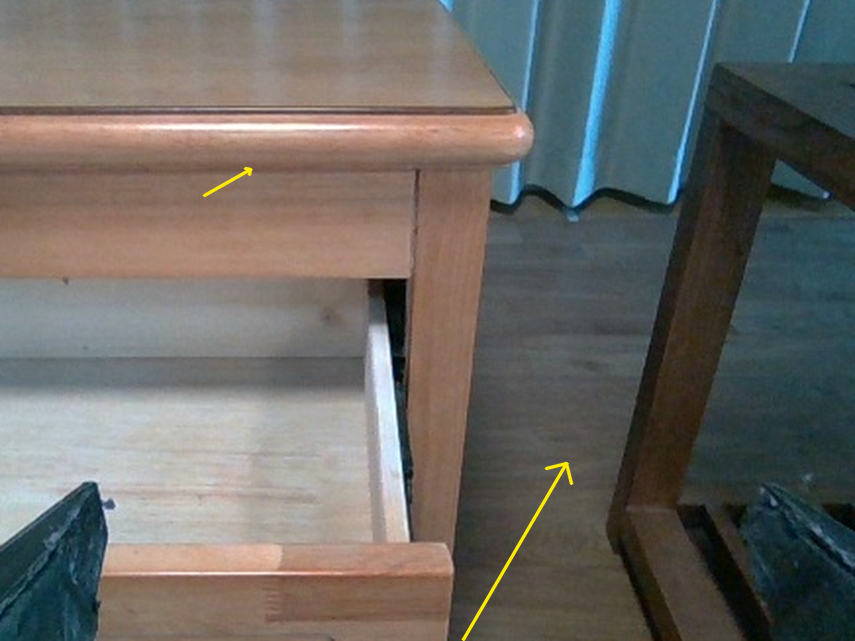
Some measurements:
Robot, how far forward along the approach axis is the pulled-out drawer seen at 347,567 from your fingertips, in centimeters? 10.2 centimetres more.
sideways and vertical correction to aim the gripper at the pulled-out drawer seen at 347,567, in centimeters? Correction is 0.8 centimetres to the left and 12.2 centimetres down.
